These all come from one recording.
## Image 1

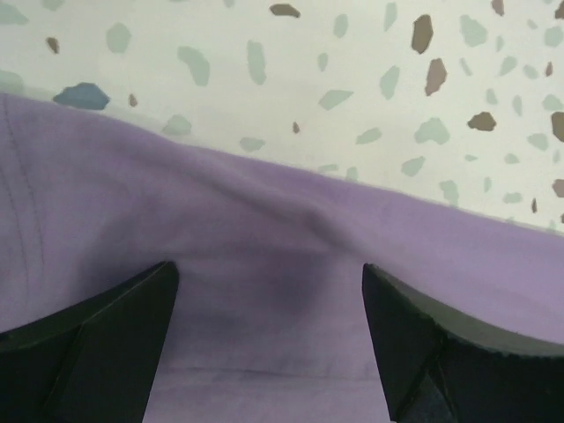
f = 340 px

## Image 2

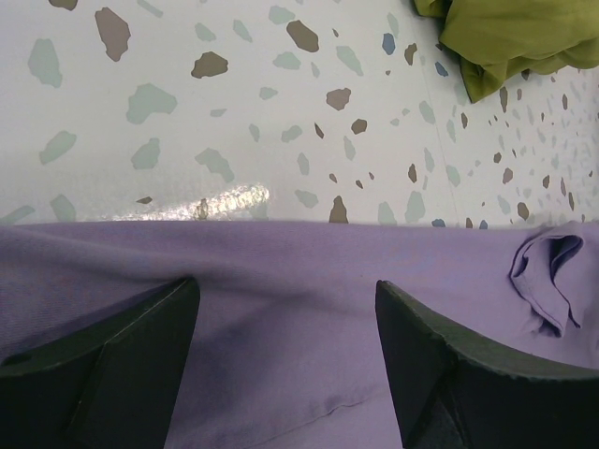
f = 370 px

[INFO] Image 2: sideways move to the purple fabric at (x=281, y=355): left: 0.003 meters
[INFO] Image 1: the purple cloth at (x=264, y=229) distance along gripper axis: 0.023 meters
